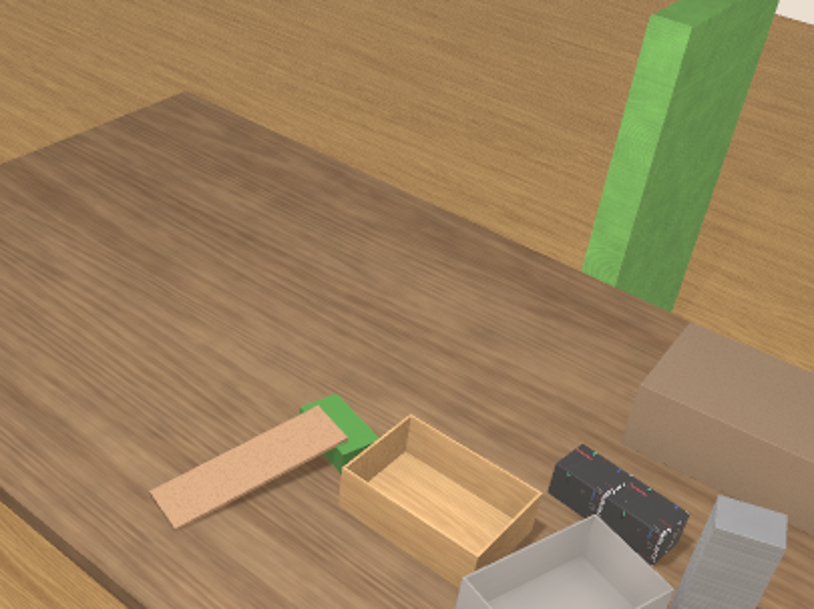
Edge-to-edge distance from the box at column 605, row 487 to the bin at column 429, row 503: 5.6 centimeters
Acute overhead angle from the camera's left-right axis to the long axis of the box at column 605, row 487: 43°
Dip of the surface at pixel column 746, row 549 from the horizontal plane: 89°
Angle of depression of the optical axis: 35°
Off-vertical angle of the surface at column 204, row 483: 81°
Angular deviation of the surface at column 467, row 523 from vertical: 90°
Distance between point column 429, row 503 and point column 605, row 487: 18.1 centimeters
